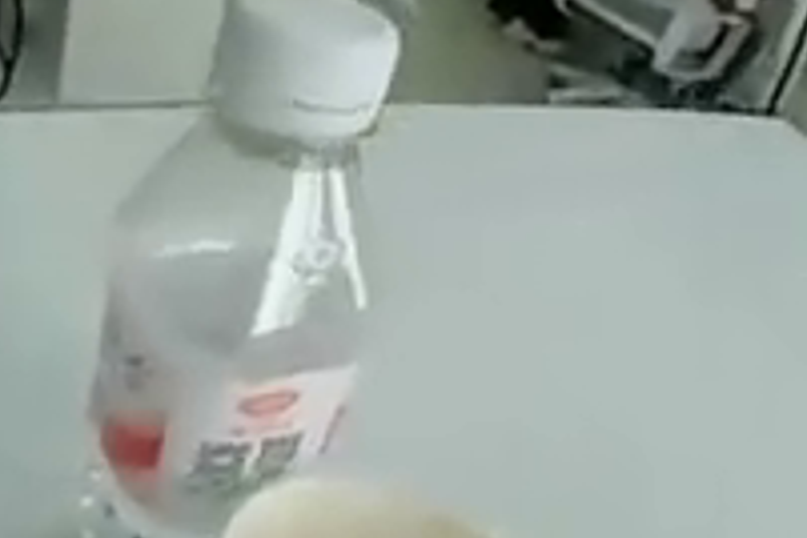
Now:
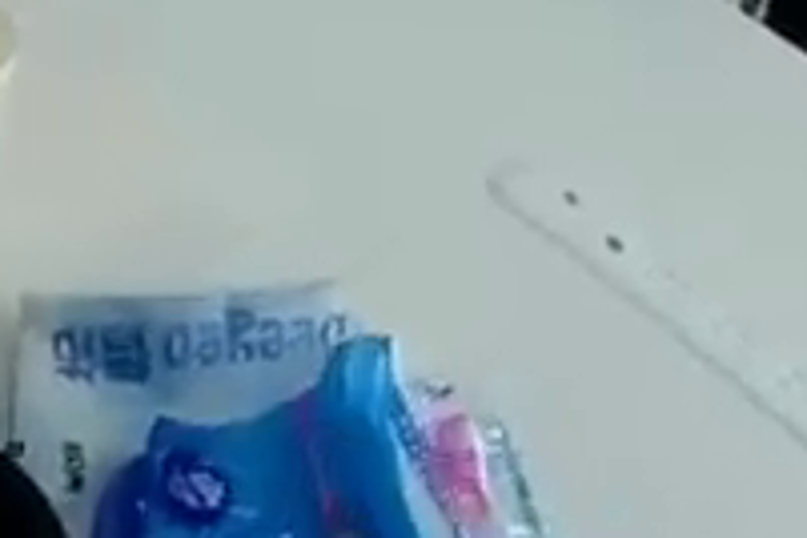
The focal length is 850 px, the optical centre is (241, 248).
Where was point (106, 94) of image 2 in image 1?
[513, 518]
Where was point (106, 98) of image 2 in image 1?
[513, 525]
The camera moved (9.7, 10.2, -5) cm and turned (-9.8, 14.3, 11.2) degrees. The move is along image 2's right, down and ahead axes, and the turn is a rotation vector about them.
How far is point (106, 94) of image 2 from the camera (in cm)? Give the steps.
In image 1: (513, 518)
Lens distortion: too large to triangulate
Depth ≈ 37.1 cm
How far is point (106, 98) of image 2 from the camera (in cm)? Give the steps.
In image 1: (513, 525)
Lens distortion: too large to triangulate
Depth ≈ 36.9 cm
